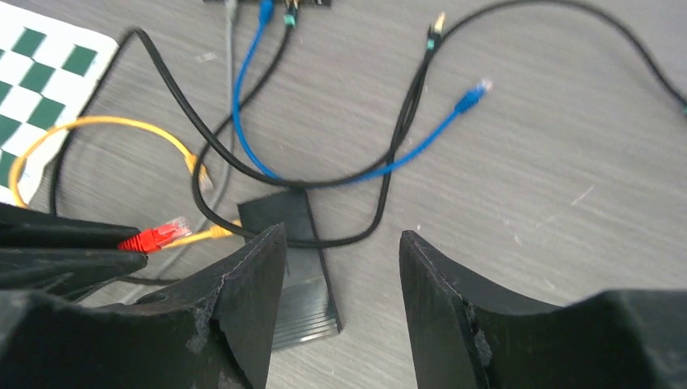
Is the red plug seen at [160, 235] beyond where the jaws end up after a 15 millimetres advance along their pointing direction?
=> Yes
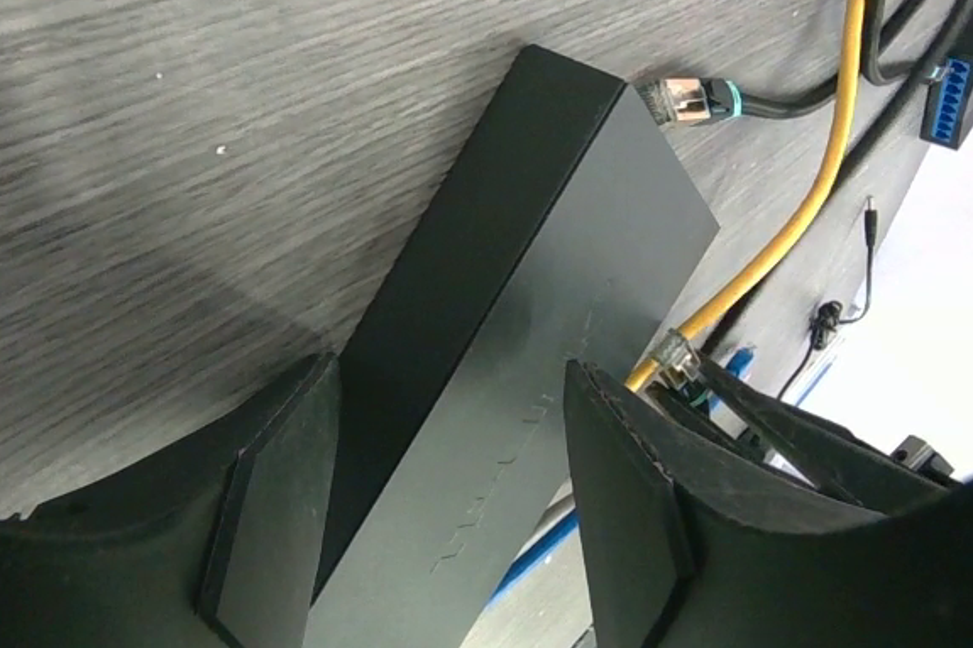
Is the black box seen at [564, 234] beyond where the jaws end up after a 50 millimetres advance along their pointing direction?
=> No
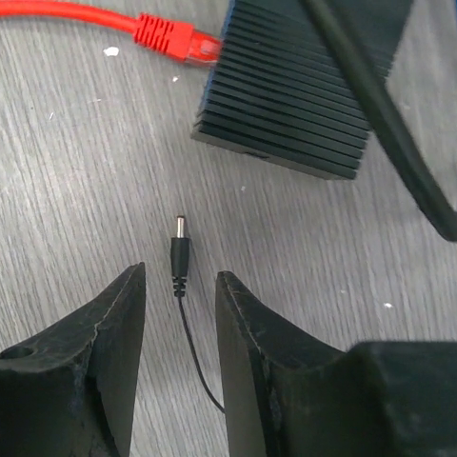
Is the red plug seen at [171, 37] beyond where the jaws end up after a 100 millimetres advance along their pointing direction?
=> No
